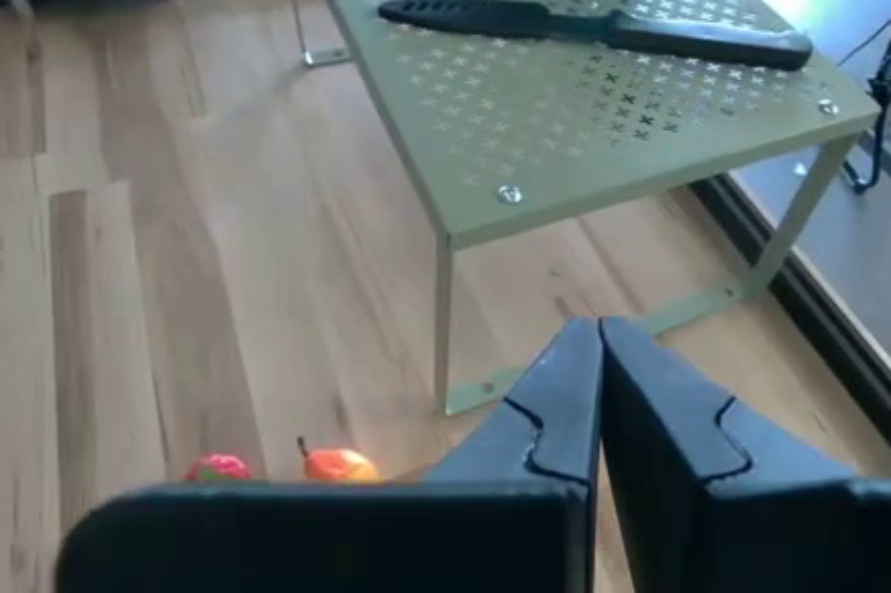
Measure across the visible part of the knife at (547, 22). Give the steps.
Actual span ≈ 21.4 cm
Endpoints: (382, 4), (810, 52)
Span in the image = sqrt((810 - 382)^2 + (52 - 4)^2) = 431 px
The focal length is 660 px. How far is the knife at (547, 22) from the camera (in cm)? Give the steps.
Distance from the camera = focal length * actual span / span in the image = 660 * 21.4 / 431 = 32.8 cm
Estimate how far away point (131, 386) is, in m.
0.338
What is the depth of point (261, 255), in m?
0.400
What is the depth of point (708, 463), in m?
0.060
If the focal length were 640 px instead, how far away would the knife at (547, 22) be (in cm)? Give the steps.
Distance from the camera = focal length * actual span / span in the image = 640 * 21.4 / 431 = 31.8 cm
